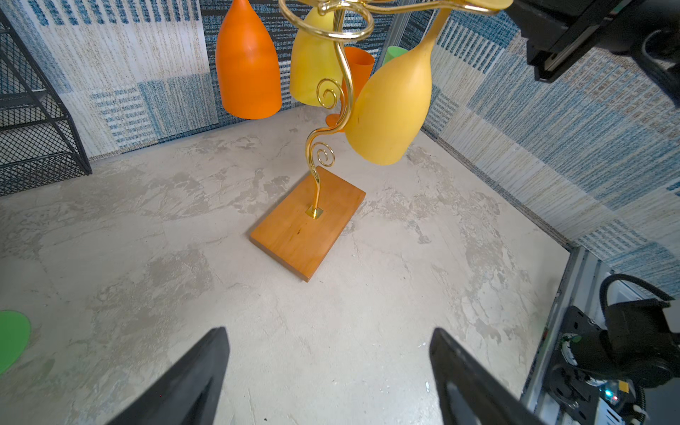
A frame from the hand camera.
By my estimate, the point at (424, 241) is forty-nine centimetres from the camera.
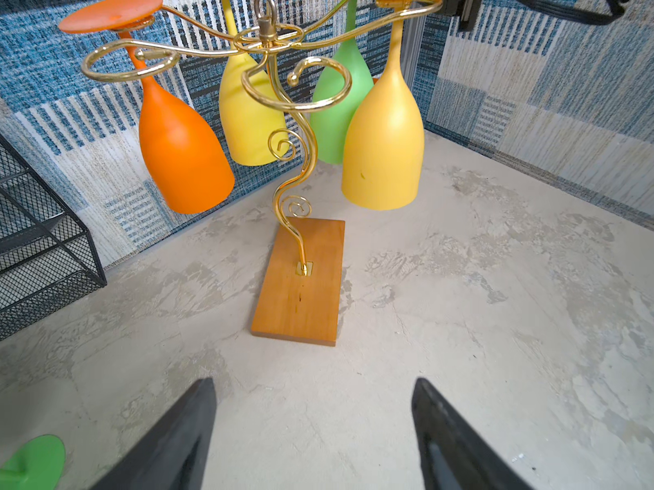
By my estimate, the point at (574, 471) is thirty-one centimetres from the camera.
